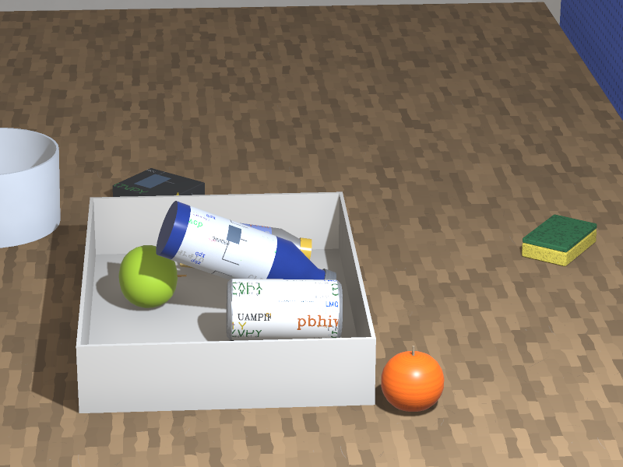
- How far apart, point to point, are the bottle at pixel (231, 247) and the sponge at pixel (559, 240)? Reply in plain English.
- Straight line: 0.44 m.
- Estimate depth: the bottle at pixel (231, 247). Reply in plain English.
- Looks like 2.10 m.
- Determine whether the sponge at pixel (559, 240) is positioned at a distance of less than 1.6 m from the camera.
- no
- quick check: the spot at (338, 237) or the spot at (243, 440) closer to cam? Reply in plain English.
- The spot at (243, 440) is in front.
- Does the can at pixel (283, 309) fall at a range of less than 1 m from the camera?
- no
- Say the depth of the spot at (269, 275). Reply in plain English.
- It's roughly 2.11 m from the lens.
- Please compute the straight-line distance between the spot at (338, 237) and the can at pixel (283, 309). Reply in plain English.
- I get 0.30 m.
